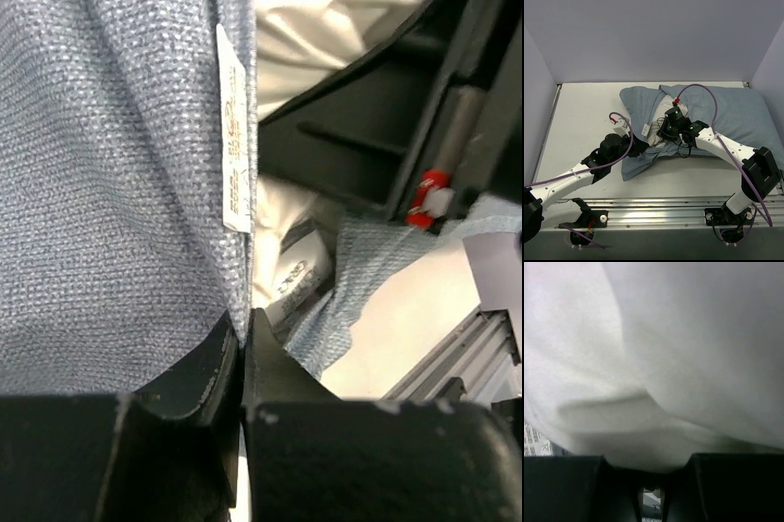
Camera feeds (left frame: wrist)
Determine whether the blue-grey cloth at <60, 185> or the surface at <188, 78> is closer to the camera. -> The surface at <188, 78>.
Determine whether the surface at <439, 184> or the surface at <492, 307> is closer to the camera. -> The surface at <439, 184>.
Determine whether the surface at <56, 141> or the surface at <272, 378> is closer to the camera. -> The surface at <272, 378>.
